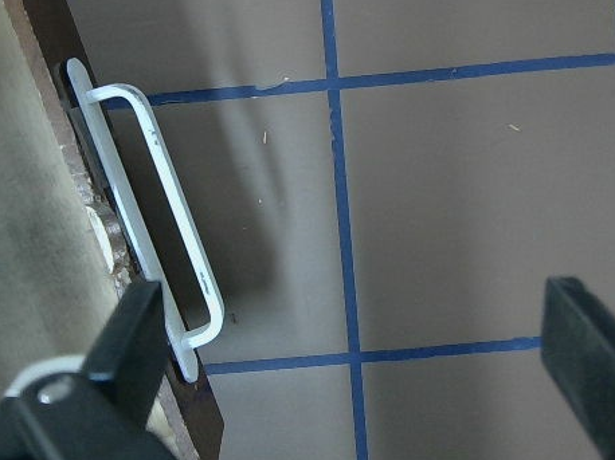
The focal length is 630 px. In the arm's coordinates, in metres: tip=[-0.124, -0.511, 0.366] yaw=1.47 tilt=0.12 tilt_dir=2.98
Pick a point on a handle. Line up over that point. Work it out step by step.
Handle: pixel (177, 203)
Spot straight below the gripper: (329, 151)
Error right in the picture ≈ -0.090 m
Error up in the picture ≈ -0.014 m
Picture right, in the arm's axes = (cos(yaw), sin(yaw)) = (cos(1.47), sin(1.47)) = (0.101, 0.995)
Picture up, in the arm's axes = (-sin(yaw), cos(yaw)) = (-0.995, 0.101)
Move = error right · picture right + error up · picture up = -0.090 · (0.101, 0.995) + (-0.014) · (-0.995, 0.101) = (0.005, -0.091) m
New position = tip + move = (-0.124, -0.511) + (0.005, -0.091) = (-0.119, -0.602) m
Length of the move = √(0.005² + (-0.091)²) = 0.091 m
Lined up before moving (within 0.02 m)? 0.091 ≥ 0.02, so no
